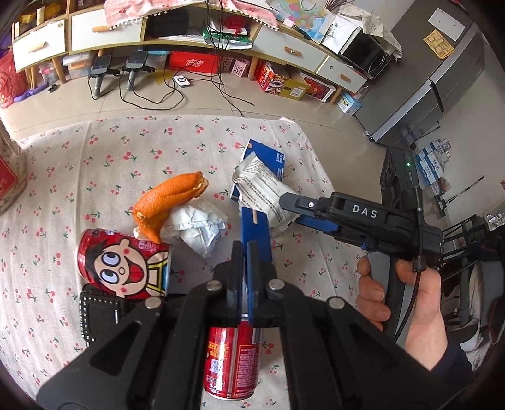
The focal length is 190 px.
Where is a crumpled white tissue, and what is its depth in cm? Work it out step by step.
Pixel: (198, 224)
Endpoints: (186, 243), (207, 201)
Span in the image = √((207 − 186)² + (243 − 201)²) = 47 px
Actual span ≈ 4.4 cm
Distance from the camera = focal length × actual span ÷ span in the image = 190 × 4.4 ÷ 47 = 17.8 cm
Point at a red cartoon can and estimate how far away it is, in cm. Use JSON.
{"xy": [122, 264], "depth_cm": 12.3}
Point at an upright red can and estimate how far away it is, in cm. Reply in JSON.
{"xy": [231, 362], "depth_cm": 11.5}
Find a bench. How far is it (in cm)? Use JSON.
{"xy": [95, 151], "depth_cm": 19.2}
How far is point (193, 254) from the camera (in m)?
0.196
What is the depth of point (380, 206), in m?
0.125
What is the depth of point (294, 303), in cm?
6.7
